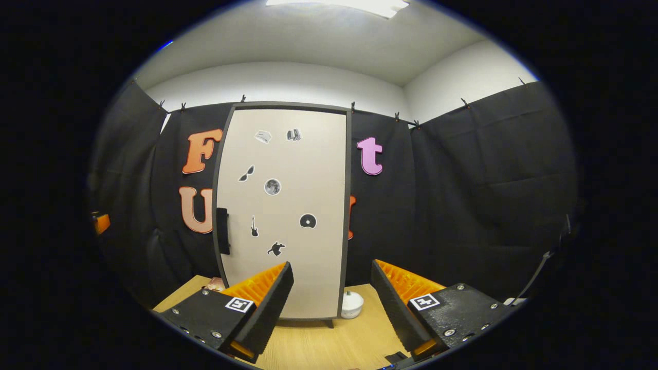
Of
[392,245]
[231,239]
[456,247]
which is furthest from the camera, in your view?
[392,245]

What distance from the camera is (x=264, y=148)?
0.44 metres

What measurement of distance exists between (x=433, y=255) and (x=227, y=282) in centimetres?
116.9

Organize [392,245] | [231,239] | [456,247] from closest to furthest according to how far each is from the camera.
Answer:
1. [231,239]
2. [456,247]
3. [392,245]

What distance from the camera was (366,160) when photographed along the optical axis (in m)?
1.23

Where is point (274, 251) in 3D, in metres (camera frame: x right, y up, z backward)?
(-0.162, -0.204, -0.425)

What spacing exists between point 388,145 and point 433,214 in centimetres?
73.2

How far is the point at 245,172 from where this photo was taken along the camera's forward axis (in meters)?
0.42

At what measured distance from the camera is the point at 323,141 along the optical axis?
1.573ft

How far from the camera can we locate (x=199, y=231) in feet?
2.56

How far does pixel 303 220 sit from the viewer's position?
1.471 ft

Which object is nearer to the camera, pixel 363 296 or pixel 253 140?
pixel 253 140

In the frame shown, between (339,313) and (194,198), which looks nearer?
(339,313)

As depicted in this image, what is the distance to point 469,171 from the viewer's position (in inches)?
28.93

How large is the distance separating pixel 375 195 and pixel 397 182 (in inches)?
9.32

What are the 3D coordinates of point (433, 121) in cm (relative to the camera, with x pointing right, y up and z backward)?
(83.6, 61.8, -103.4)

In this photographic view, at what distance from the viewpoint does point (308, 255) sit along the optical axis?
443mm

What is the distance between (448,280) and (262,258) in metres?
1.06

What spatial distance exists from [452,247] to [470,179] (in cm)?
48.8

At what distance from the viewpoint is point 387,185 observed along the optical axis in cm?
127.6

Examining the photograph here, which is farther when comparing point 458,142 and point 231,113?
point 458,142

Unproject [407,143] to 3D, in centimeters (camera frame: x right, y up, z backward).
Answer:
(69.8, 46.6, -131.0)

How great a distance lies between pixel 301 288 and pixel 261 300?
0.44 metres
